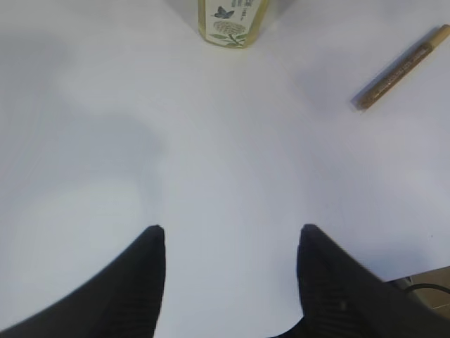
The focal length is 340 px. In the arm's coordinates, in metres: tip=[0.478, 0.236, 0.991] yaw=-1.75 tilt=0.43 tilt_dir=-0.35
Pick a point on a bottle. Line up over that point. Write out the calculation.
Bottle: pixel (228, 22)
Going straight down, the gripper lands at: (210, 203)
Offset right in the picture ≈ 0.011 m
Offset up in the picture ≈ 0.152 m
Picture right, in the arm's axes = (cos(yaw), sin(yaw)) = (cos(-1.75), sin(-1.75)) = (-0.178, -0.984)
Picture up, in the arm's axes = (-sin(yaw), cos(yaw)) = (0.984, -0.178)
Move = offset right × picture right + offset up × picture up = 0.011 × (-0.178, -0.984) + 0.152 × (0.984, -0.178) = (0.148, -0.038) m
Target = tip + move = (0.478, 0.236) + (0.148, -0.038) = (0.626, 0.198) m
Distance to move = √(0.148² + (-0.038)²) = 0.153 m
Lined up before the move (within 0.02 m)? 0.153 ≥ 0.02, so no
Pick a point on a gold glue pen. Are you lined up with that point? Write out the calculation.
Gold glue pen: pixel (406, 65)
Going straight down, the gripper lands at: (210, 203)
Offset right in the picture ≈ 0.194 m
Offset up in the picture ≈ 0.139 m
Picture right, in the arm's axes = (cos(yaw), sin(yaw)) = (cos(-1.75), sin(-1.75)) = (-0.178, -0.984)
Picture up, in the arm's axes = (-sin(yaw), cos(yaw)) = (0.984, -0.178)
Move = offset right × picture right + offset up × picture up = 0.194 × (-0.178, -0.984) + 0.139 × (0.984, -0.178) = (0.102, -0.216) m
Target = tip + move = (0.478, 0.236) + (0.102, -0.216) = (0.580, 0.020) m
Distance to move = √(0.102² + (-0.216)²) = 0.239 m
Lined up (within 0.02 m)? 0.239 ≥ 0.02, so no
